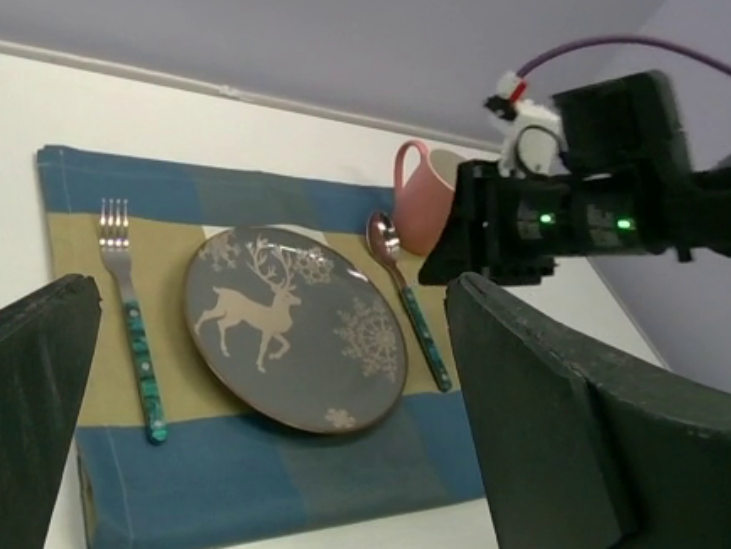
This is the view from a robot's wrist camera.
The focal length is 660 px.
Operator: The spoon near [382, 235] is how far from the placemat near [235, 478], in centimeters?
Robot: Around 33.0 cm.
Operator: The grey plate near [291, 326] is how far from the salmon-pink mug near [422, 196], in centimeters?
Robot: Around 22.1 cm.
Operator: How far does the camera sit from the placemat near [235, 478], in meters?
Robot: Around 0.456 m.
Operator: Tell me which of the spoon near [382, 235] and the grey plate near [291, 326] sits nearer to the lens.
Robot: The grey plate.
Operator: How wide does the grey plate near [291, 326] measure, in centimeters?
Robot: Around 20.9 cm.
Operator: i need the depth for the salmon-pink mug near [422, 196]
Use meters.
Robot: Around 0.703 m.
